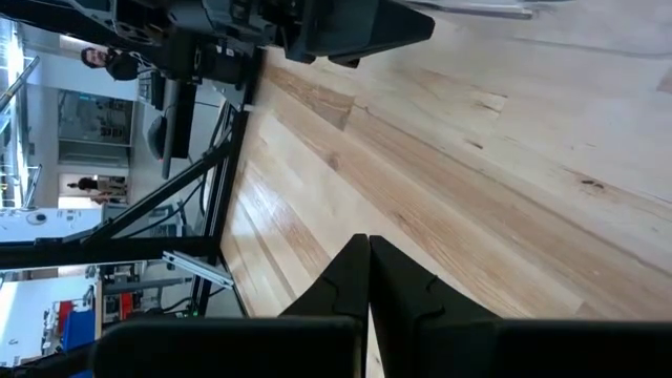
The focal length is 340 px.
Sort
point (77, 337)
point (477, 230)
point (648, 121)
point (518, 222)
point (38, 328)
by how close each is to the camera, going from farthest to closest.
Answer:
point (38, 328)
point (77, 337)
point (477, 230)
point (518, 222)
point (648, 121)

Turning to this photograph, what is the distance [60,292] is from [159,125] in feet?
14.72

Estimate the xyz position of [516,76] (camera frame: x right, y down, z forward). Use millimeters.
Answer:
(118, -76, 223)

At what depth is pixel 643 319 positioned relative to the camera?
0.17 meters

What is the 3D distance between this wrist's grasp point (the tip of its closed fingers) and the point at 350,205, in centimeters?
25.4

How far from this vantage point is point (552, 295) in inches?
7.86

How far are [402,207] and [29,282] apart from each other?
5.41m

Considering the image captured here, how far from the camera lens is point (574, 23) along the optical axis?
0.20 m

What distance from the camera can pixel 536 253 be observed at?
0.21m

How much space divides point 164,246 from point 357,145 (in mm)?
495

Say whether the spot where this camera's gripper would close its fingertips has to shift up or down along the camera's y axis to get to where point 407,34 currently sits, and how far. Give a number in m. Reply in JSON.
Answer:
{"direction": "up", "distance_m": 0.116}

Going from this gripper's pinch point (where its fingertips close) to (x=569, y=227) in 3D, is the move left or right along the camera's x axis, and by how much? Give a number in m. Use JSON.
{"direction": "right", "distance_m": 0.123}

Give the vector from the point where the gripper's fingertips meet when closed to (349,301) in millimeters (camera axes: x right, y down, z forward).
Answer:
(-8, 2, -45)

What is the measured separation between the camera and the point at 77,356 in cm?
65.9

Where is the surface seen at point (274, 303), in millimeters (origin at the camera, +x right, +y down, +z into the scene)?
(-91, 165, 498)

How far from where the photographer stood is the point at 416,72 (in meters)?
0.29

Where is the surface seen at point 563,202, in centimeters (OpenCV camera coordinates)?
(13.2, 0.7, 19.8)

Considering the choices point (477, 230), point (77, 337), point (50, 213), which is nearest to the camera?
point (477, 230)

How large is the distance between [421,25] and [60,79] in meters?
5.19

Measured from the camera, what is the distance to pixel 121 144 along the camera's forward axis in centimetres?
437.7

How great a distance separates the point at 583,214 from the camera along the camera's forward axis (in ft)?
0.62

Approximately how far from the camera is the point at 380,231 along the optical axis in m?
0.32

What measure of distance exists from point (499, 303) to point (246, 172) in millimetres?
484

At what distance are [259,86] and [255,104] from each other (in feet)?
0.11

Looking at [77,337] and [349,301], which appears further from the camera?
[77,337]

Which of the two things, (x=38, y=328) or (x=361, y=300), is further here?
(x=38, y=328)

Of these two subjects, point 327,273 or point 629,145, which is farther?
point 629,145
